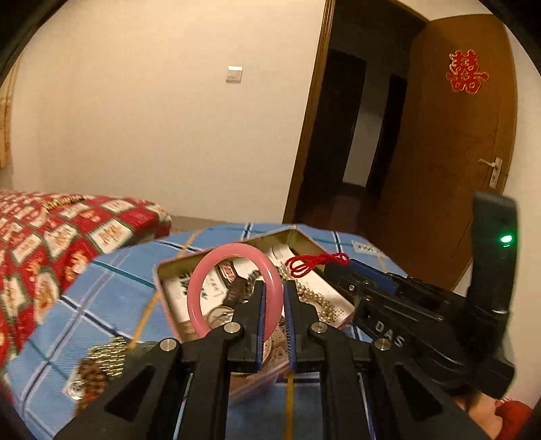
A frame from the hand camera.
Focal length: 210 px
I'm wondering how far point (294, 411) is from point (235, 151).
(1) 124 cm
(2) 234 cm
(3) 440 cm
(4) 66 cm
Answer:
(1) 124 cm
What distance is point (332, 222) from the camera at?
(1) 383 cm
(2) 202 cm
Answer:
(2) 202 cm
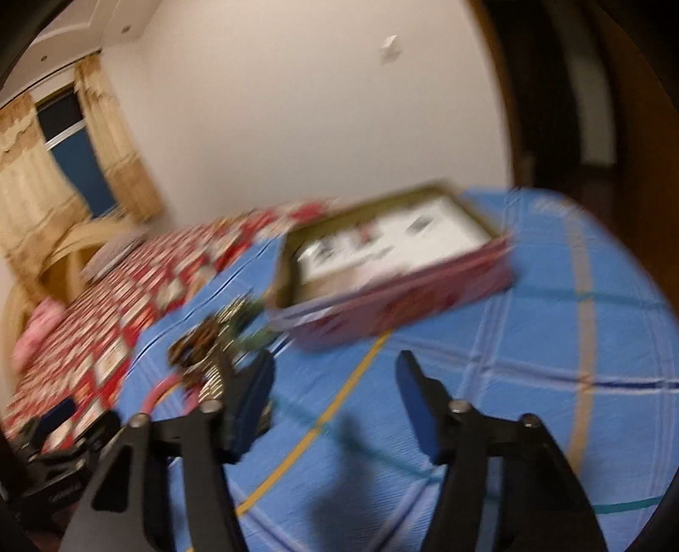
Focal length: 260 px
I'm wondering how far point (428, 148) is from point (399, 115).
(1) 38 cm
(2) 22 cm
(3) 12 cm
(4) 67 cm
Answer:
(2) 22 cm
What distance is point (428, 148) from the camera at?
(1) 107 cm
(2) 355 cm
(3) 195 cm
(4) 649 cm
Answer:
(1) 107 cm
